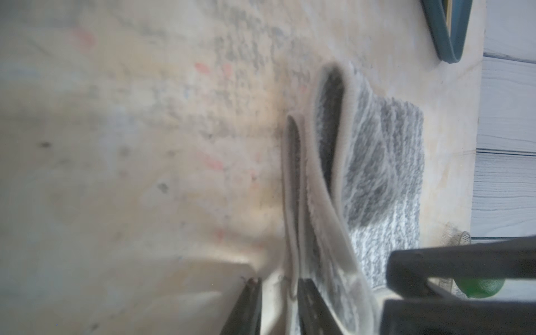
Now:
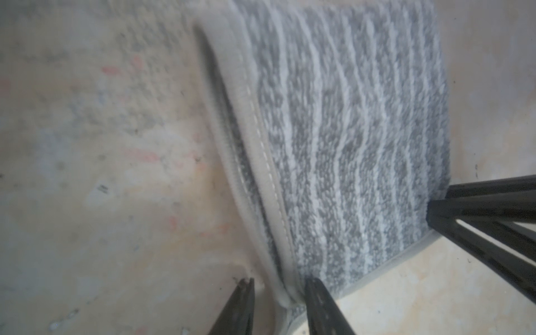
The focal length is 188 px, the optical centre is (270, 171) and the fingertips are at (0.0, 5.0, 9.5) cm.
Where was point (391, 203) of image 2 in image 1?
[380, 241]
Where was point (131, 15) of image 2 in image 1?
[233, 25]
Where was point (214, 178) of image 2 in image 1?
[262, 199]
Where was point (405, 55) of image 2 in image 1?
[409, 138]
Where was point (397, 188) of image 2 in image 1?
[385, 230]
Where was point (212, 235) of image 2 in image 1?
[248, 253]
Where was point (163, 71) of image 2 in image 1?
[246, 87]
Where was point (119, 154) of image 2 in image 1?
[189, 154]
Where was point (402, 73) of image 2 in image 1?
[406, 149]
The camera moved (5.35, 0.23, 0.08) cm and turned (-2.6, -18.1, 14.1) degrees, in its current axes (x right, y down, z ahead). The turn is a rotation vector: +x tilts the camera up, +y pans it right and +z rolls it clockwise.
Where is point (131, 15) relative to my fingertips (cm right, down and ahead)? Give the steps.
Match in image 1: (233, 25)
Lens distortion: small
With the camera's turn undone = (233, 25) rotated by (2.6, 18.1, -14.1) degrees = (257, 24)
Disparity in x = 257 - 131 = 126 px
Pixels from centre = 257 - 270 = -13 px
Depth = (focal length * move right - pixels from centre * move ahead) / disparity = (188 * 5.35 - (-13) * 0.08) / 126 = (1005.8 - (-1.04)) / 126 = 1006.84 / 126 = 8.0 cm
Right of the camera ~ -6.0 cm
Down from the camera ~ -6.3 cm
From the fingertips = (right, down, depth) - fingertips = (-6.0, -6.3, 8.0) - (0.0, 5.0, 9.5) = (-6.0, -11.3, -1.5) cm
Between the fingers? no
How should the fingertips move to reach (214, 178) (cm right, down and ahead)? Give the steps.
Match in image 1: (262, 199)
Lens distortion: small
With the camera's turn undone = (262, 199) rotated by (2.6, 18.1, -14.1) degrees = (328, 185)
Disparity in x = 328 - 214 = 114 px
Pixels from centre = 328 - 270 = 58 px
Depth = (focal length * move right - pixels from centre * move ahead) / disparity = (188 * 5.35 - 58 * 0.08) / 114 = (1005.8 - 4.64) / 114 = 1001.16 / 114 = 8.8 cm
Right of the camera = (x - centre x) * depth / focal length = (214 - 270) * 8.8 / 188 = -2.6 cm
Down from the camera = (y - centre y) * depth / focal length = (178 - 171) * 8.8 / 188 = 0.3 cm
From the fingertips = (right, down, depth) - fingertips = (-2.6, 0.3, 8.8) - (0.0, 5.0, 9.5) = (-2.6, -4.7, -0.7) cm
Between the fingers? no
